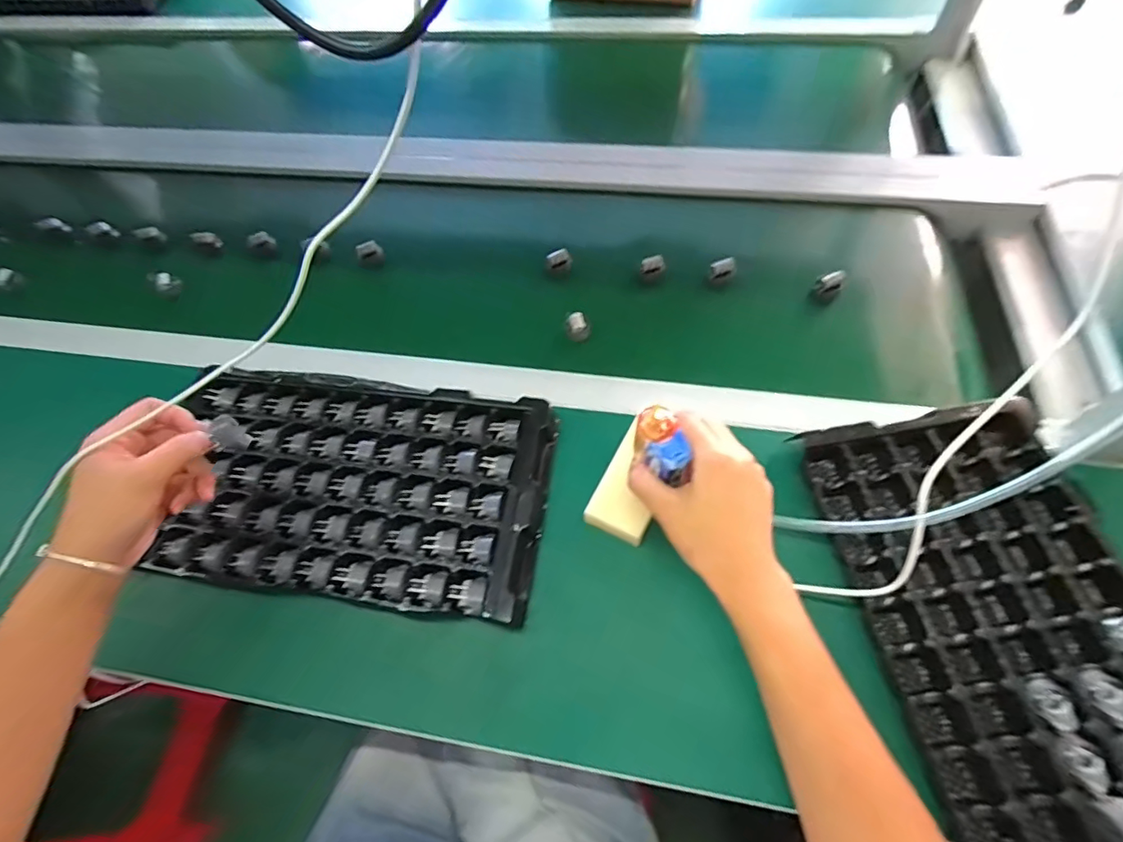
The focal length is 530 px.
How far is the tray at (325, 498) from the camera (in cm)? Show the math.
Opposite edges: (165, 521), (534, 566)
Actual span ≈ 33.7 cm
Apparent span = √((534 - 165)² + (566 - 521)²) = 372 px
Distance from the camera = focal length × actual span / apparent span = 530 × 33.7 / 372 = 48.0 cm
